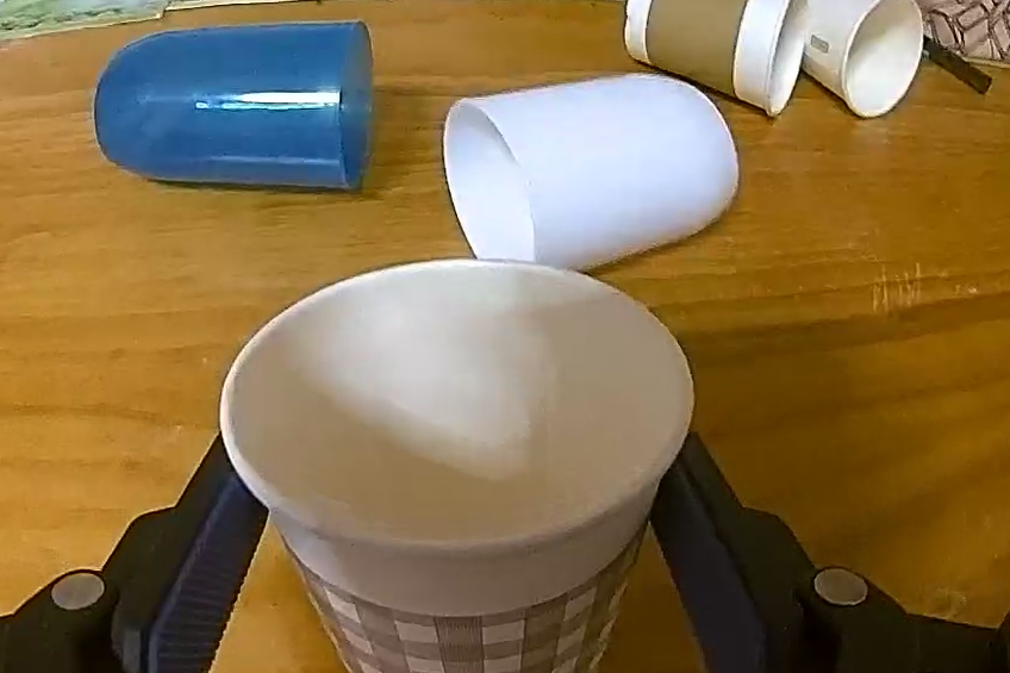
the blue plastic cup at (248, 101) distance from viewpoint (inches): 9.7
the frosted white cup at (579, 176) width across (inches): 2.4
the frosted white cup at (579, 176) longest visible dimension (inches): 4.1
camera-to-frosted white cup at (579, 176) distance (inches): 8.8
